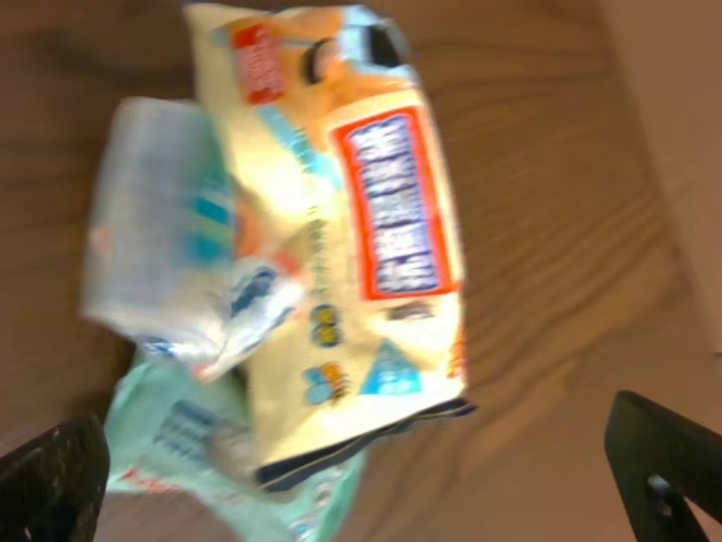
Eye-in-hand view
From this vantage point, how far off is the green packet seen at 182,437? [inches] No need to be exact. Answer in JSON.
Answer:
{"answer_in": 7}
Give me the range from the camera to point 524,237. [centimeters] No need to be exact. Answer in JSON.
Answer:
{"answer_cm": 32}
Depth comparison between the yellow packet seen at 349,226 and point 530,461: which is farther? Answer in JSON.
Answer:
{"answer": "point 530,461"}
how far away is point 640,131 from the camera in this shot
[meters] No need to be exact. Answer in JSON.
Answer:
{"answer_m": 0.39}
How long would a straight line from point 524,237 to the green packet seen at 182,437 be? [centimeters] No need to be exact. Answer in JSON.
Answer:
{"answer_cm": 24}
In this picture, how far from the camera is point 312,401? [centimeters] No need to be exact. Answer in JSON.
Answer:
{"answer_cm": 18}
